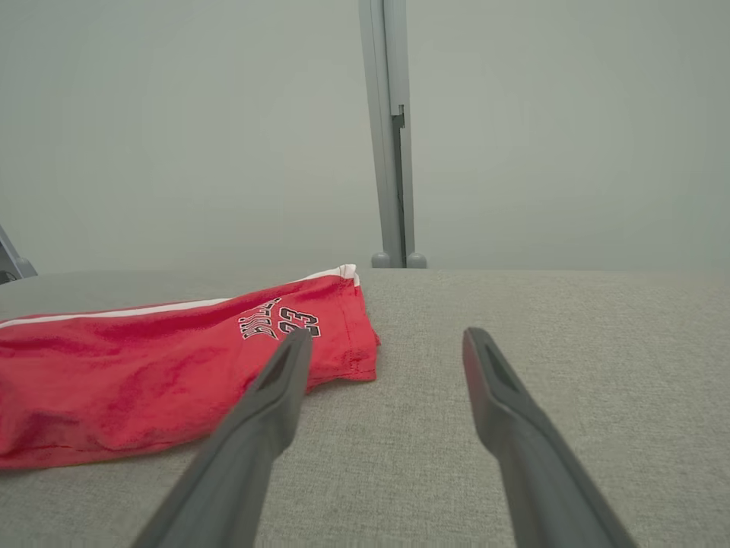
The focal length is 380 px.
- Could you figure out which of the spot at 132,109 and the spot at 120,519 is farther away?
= spot at 132,109
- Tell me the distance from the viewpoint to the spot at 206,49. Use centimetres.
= 66.2
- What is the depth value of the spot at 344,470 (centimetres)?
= 19.4
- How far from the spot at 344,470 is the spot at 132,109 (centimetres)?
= 80.9
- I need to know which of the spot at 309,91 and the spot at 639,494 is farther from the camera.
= spot at 309,91
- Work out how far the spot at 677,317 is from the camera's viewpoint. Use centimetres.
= 29.0
